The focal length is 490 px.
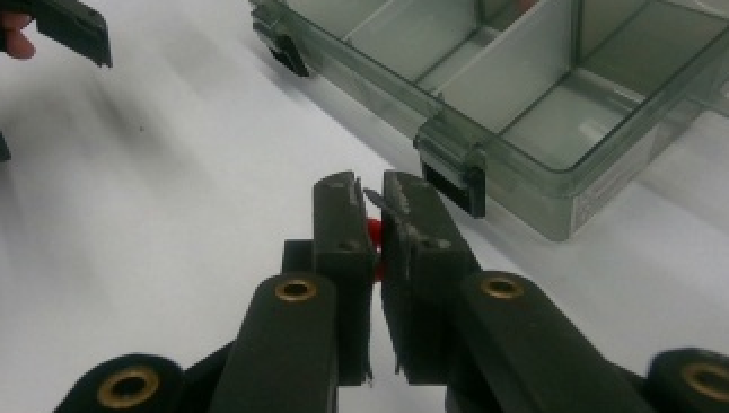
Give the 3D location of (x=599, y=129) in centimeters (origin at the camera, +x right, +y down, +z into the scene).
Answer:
(8.2, -2.7, 17.8)

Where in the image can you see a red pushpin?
[373,233]

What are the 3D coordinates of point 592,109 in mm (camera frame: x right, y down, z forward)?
(82, -35, 183)

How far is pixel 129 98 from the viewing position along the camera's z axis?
0.940 ft

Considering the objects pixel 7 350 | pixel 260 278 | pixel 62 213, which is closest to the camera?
pixel 260 278

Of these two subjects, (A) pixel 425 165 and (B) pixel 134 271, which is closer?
(A) pixel 425 165

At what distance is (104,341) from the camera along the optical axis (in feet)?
0.640

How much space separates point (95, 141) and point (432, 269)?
0.261 metres

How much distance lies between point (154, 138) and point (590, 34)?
0.209 m

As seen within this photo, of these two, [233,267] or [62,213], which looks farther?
[62,213]

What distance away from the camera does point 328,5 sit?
22.5 centimetres

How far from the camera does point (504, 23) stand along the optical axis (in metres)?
0.211

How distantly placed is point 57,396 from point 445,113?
186 mm

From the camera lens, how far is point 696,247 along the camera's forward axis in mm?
148

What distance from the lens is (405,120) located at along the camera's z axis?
184 mm

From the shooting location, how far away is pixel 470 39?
0.221 meters

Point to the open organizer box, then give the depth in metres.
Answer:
[542, 100], 0.191 metres

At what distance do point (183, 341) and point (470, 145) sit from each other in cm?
12.8

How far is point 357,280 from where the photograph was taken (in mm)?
81
